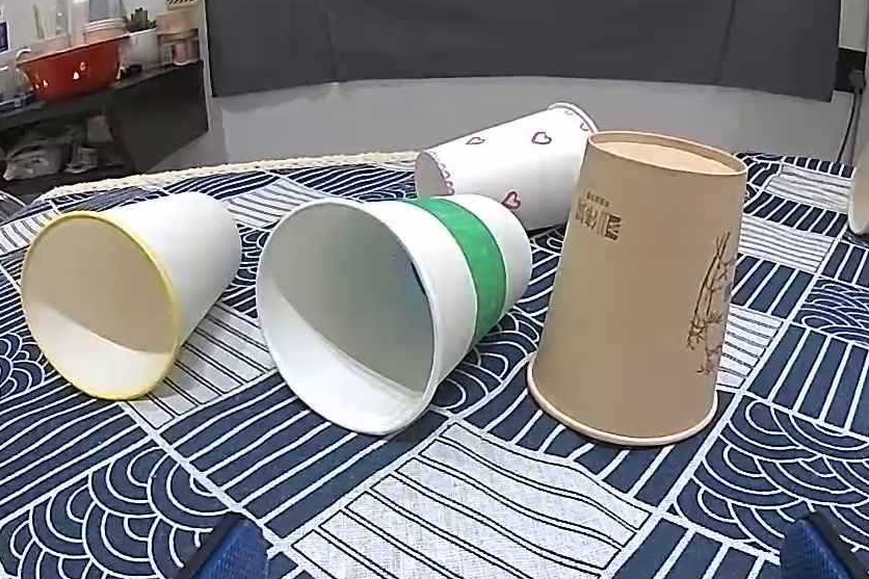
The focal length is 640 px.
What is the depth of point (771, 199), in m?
0.456
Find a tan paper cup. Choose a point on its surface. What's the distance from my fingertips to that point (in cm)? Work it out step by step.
Where the fingertips would meet: pixel (519, 507), depth ≈ 13.1 cm
Tan paper cup: pixel (628, 359), depth ≈ 18.8 cm
Forward = object depth - fingertip depth = 18.8 - 13.1 = 5.7 cm
Right of the fingertips ≈ 3.2 cm
Down from the fingertips ≈ -2.9 cm
Distance = √(forward² + right² + down²) = √(5.7² + 3.2² + (-2.9)²) = 7.2 cm
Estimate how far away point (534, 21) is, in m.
0.964
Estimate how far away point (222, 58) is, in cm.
95.0
